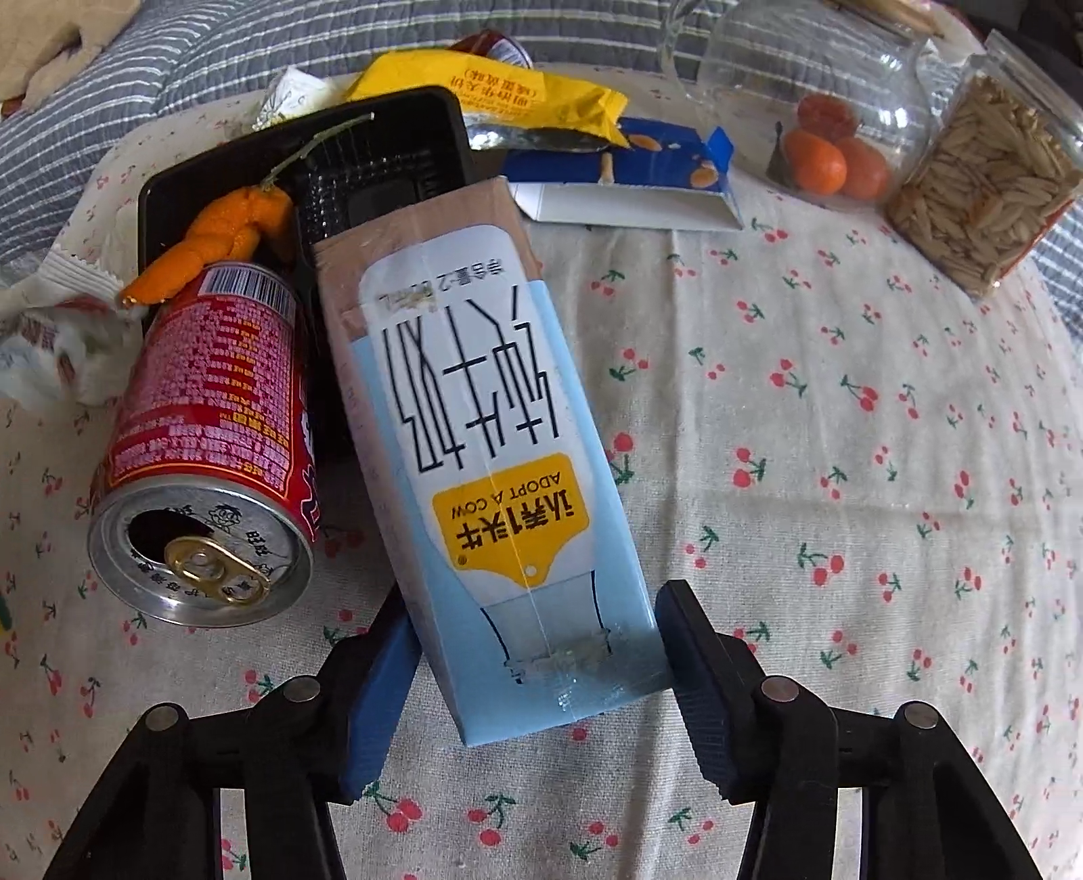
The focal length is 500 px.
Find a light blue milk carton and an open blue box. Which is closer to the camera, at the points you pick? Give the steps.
Light blue milk carton: at (474, 407), depth ≈ 9.0 cm
Open blue box: at (630, 177), depth ≈ 17.4 cm
Comparison: 9.0 < 17.4
Answer: light blue milk carton
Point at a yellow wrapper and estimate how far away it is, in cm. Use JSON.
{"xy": [488, 95], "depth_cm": 17.3}
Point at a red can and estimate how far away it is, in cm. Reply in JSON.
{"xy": [210, 420], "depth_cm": 7.3}
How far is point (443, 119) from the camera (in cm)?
12.8
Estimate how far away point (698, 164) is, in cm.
17.8
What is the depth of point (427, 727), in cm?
12.4
